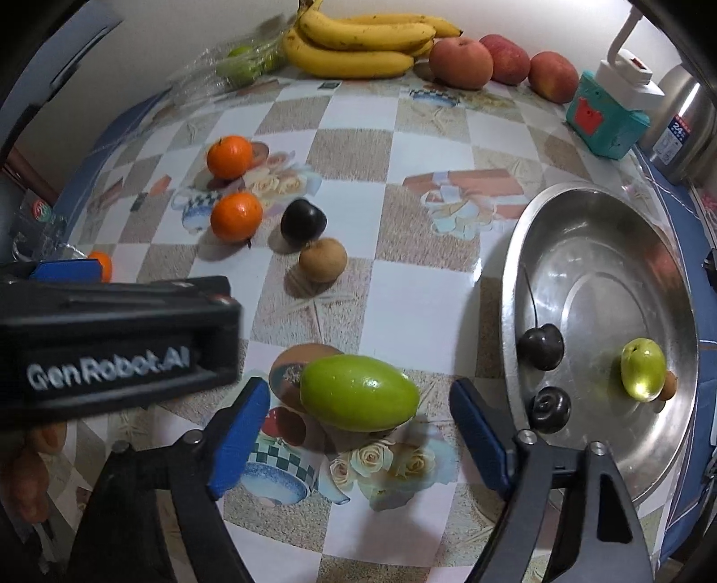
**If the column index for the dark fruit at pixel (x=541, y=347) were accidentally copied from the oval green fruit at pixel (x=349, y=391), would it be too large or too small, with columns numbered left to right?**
too small

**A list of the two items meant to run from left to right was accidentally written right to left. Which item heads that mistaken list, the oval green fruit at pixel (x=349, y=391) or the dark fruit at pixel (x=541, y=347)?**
the dark fruit

